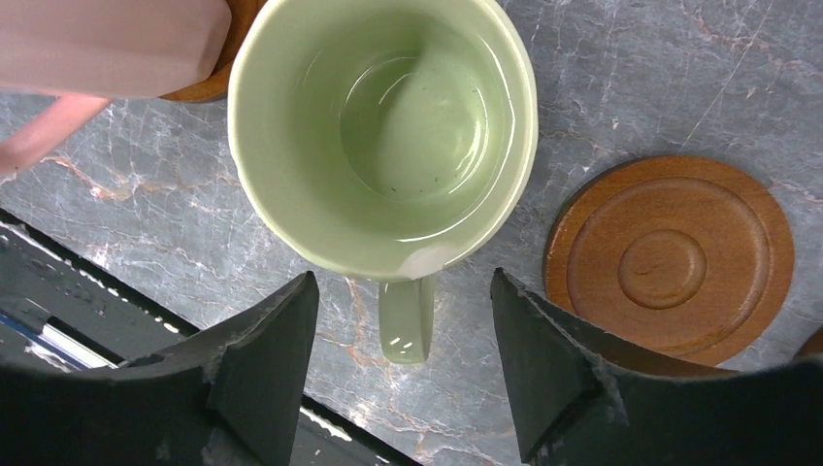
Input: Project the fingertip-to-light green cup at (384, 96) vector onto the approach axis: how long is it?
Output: 0.087 metres
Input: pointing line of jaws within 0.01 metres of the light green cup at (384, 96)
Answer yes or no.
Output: no
